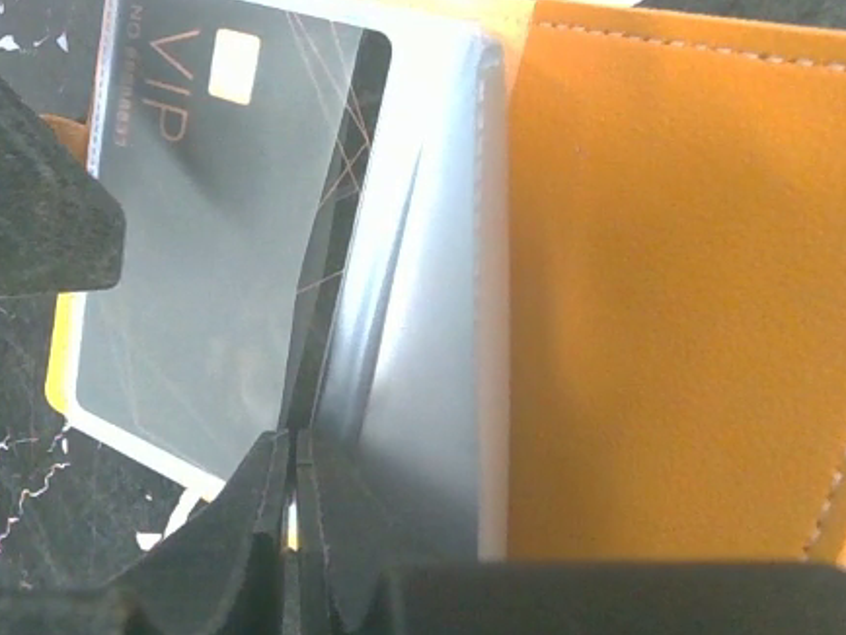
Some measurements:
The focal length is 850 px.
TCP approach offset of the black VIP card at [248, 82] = 4 cm
